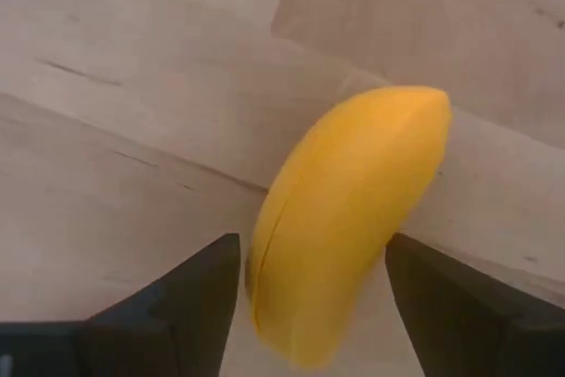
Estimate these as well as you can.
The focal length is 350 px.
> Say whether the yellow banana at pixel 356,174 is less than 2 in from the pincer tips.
Yes
